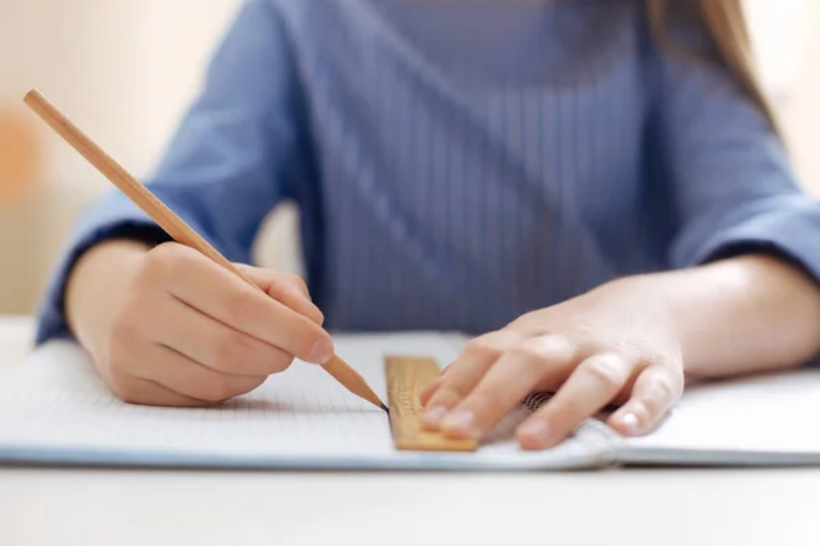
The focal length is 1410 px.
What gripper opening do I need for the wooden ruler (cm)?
2.6 cm

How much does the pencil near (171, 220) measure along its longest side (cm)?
16.6 cm

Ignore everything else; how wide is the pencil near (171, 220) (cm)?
0.6 cm

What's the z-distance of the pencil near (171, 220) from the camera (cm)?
50.3 cm

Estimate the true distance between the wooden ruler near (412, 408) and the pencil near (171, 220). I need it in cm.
11.0 cm

